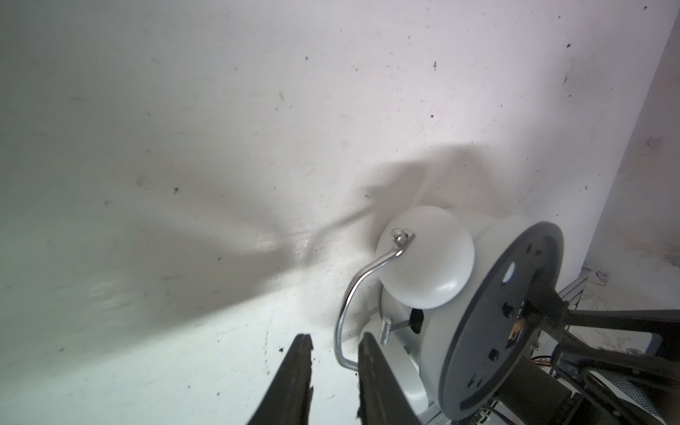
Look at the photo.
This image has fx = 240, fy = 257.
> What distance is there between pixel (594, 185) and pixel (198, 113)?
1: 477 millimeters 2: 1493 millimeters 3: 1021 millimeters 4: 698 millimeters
1
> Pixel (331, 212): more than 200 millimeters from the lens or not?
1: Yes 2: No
2
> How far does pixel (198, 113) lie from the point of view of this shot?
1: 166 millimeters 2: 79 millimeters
2
